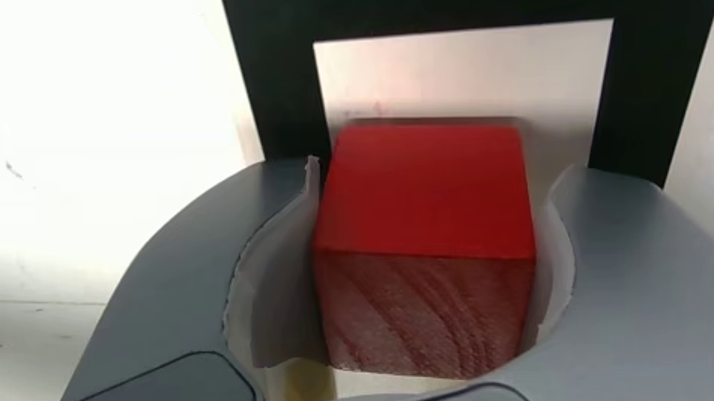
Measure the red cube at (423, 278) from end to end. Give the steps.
Physical span ≈ 5.5 cm
Edges: (422, 374), (425, 125)
Span in the image = √((425 - 422)² + (374 - 125)²) = 249 px
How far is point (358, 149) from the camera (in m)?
0.129
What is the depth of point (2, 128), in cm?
15.9
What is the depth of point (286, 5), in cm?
12.4
